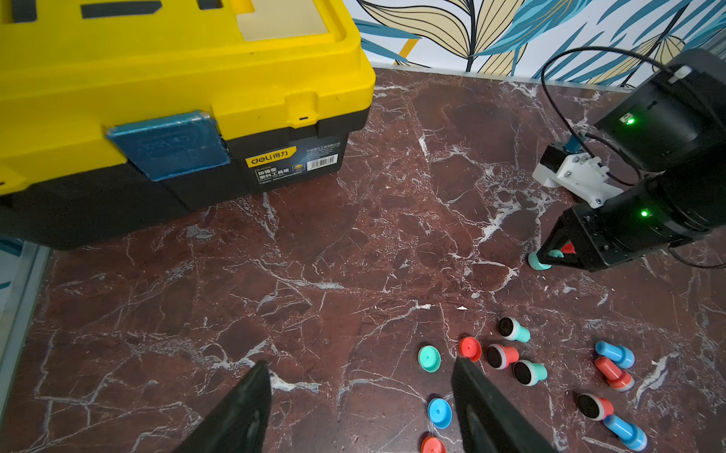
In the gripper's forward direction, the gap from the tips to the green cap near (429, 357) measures 145 mm.
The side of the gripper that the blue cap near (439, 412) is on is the right.
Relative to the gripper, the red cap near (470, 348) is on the right.
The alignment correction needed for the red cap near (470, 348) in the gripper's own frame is 137 mm right and 188 mm down.
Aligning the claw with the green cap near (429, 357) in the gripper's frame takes 81 mm right and 185 mm down.
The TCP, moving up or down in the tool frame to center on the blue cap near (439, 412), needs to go 221 mm down.
